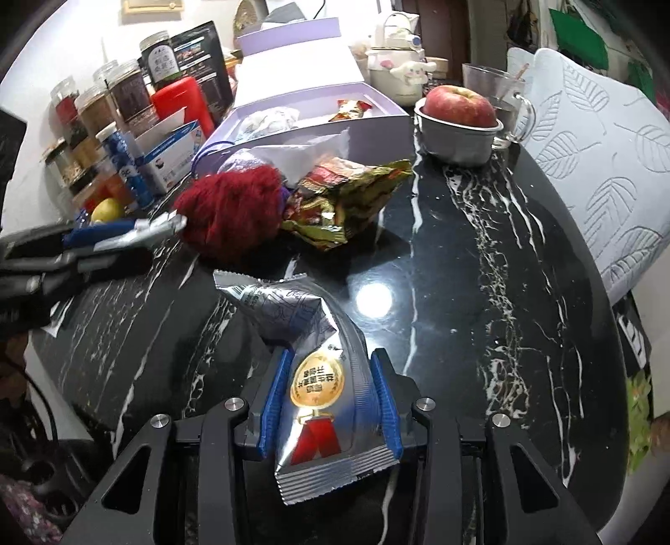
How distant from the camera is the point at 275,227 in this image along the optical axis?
0.167 m

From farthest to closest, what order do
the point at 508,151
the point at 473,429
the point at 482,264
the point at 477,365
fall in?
the point at 508,151, the point at 482,264, the point at 477,365, the point at 473,429

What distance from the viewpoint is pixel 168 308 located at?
0.178 metres

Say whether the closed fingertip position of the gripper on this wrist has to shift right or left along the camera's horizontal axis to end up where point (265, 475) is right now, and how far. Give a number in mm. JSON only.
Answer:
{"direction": "left", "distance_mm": 34}

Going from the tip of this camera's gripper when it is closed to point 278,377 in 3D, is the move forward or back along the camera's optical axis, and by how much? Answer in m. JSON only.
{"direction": "back", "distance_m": 0.040}

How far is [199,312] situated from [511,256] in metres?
0.236

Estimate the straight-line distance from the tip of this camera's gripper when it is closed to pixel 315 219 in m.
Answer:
0.081

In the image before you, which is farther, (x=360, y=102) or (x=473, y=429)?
(x=360, y=102)

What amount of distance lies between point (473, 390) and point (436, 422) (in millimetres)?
64

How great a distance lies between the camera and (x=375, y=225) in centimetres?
19.4

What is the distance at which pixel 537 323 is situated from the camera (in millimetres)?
125

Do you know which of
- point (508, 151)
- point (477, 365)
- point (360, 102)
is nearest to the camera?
point (477, 365)

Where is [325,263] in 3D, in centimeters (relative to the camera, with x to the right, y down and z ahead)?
(-0.3, -1.6, 17.9)

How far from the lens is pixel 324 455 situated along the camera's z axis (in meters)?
0.070

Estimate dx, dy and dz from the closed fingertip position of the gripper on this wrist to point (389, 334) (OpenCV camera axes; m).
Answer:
(0.032, -0.009, 0.012)

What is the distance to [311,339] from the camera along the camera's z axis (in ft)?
0.337

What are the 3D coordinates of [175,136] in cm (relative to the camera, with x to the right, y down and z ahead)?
(-23.3, -22.4, 28.9)

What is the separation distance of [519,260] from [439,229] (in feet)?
0.223

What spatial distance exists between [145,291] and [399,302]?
218 mm

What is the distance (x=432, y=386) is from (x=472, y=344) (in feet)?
0.112

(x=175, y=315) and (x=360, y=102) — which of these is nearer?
(x=175, y=315)

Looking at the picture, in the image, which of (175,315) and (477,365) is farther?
(175,315)

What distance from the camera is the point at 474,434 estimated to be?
64 millimetres

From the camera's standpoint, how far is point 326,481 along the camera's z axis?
65 millimetres

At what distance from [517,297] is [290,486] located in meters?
0.166

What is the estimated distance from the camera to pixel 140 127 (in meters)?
0.266

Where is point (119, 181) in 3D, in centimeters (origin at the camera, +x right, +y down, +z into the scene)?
(-31.3, -15.5, 26.3)
